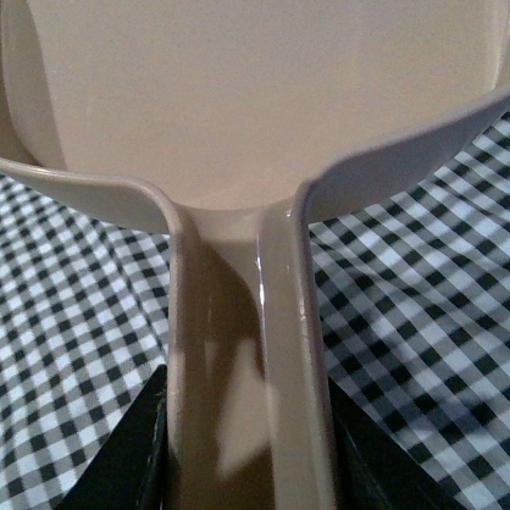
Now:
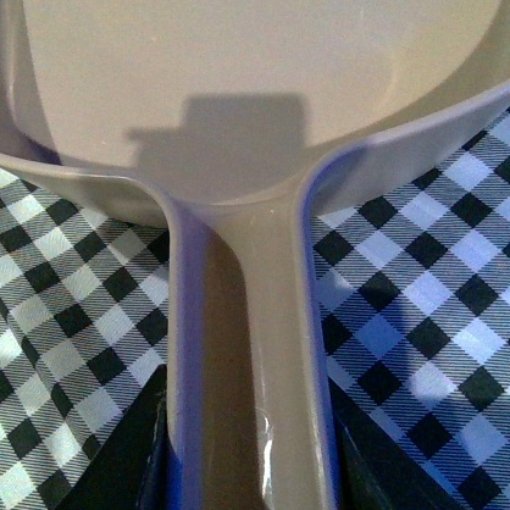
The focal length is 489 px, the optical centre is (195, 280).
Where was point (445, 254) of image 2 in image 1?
[436, 406]
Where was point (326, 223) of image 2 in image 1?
[370, 377]
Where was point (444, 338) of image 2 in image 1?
[428, 454]
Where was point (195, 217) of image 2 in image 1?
moved
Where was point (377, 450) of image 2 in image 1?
on the gripper
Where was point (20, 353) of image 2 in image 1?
hidden
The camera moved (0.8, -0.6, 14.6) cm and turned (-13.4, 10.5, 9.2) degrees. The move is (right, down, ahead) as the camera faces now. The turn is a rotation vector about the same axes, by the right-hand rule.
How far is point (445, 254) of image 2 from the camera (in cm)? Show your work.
Match in image 1: (436, 406)
Lens distortion: small
With the camera's turn undone = (436, 406) rotated by (13.4, -10.5, -9.2) degrees = (335, 255)
Disparity in x = 335 − 445 = -110 px
Pixels from centre = 335 − 195 = 140 px
Depth = (focal length × move right − pixels from centre × move ahead) ÷ disparity = (489 × 0.8 − 140 × 14.6) ÷ (-110) = (391.2 − 2044) ÷ (-110) = -1652.8 ÷ (-110) = 15.0 cm
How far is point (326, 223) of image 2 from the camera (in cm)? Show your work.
Match in image 1: (370, 377)
Lens distortion: small
With the camera's turn undone = (370, 377) rotated by (13.4, -10.5, -9.2) degrees = (276, 239)
Disparity in x = 276 − 326 = -50 px
Pixels from centre = 276 − 195 = 81 px
Depth = (focal length × move right − pixels from centre × move ahead) ÷ disparity = (489 × 0.8 − 81 × 14.6) ÷ (-50) = (391.2 − 1182.6) ÷ (-50) = -791.4 ÷ (-50) = 15.8 cm
